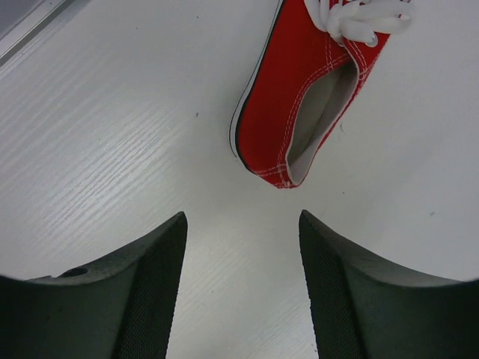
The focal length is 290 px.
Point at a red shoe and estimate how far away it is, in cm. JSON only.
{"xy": [325, 44], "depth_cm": 18.9}
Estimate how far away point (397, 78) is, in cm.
25.2
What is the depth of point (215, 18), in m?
0.218
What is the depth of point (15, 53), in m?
0.200
